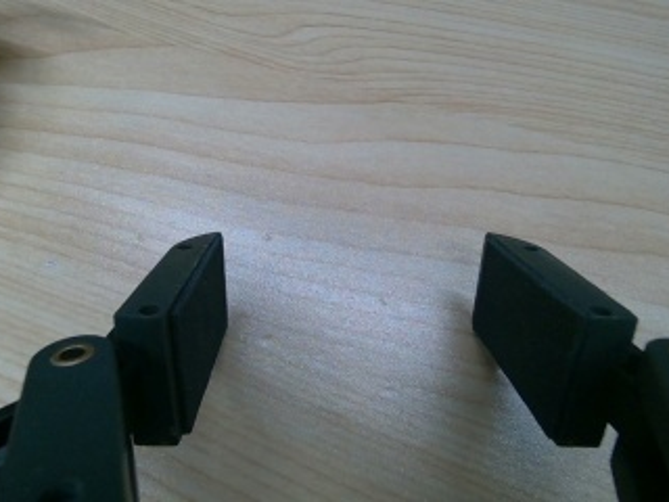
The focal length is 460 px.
From the lens, the spot at pixel (659,304) is about 12 cm away.
From the viewpoint, the spot at pixel (145,130) is farther than the spot at pixel (13,249) by approximately 2 cm.
From where the picture was taken, the spot at pixel (400,128) is about 15 cm away.
The estimated distance from the spot at pixel (99,157) to the spot at pixel (467,218) is 11 cm.
In this image, the depth of the spot at pixel (467,218) is roughly 13 cm.
Relative to the camera, the spot at pixel (502,231) sits at a depth of 13 cm.
Relative to the camera, the spot at pixel (99,157) sits at a depth of 13 cm.
